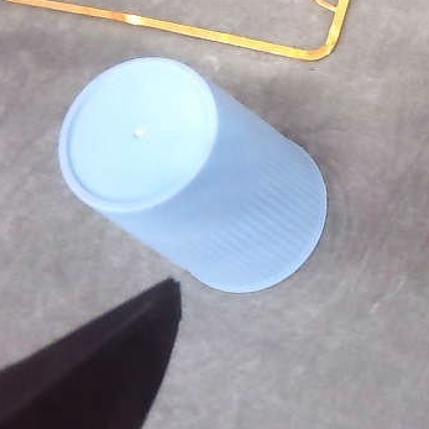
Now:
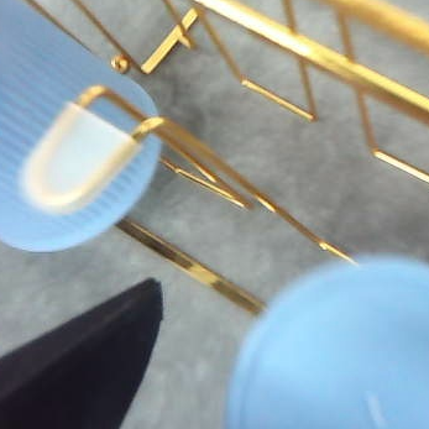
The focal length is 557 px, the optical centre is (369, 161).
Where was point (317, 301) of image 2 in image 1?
moved
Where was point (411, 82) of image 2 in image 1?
out of view
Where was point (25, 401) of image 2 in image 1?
on the gripper
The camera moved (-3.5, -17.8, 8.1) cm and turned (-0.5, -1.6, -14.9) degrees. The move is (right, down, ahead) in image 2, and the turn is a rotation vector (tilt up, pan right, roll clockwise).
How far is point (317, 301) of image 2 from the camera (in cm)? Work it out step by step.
In image 1: it moved, so can't triangulate
Estimated depth ≈ 10.6 cm
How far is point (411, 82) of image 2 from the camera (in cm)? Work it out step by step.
In image 1: out of view, so can't triangulate
Estimated depth ≈ 28.6 cm
